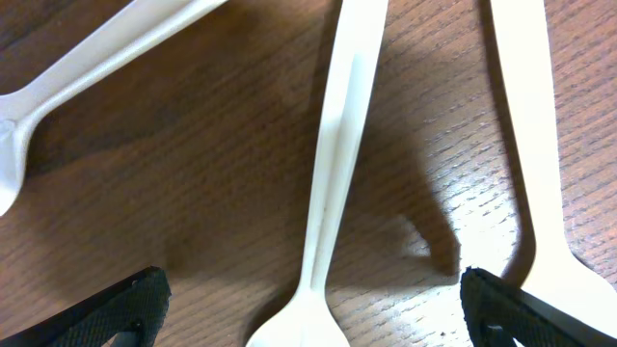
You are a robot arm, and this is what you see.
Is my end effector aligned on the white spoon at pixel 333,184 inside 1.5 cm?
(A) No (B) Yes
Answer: A
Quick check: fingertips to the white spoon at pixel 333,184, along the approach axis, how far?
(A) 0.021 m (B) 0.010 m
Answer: B
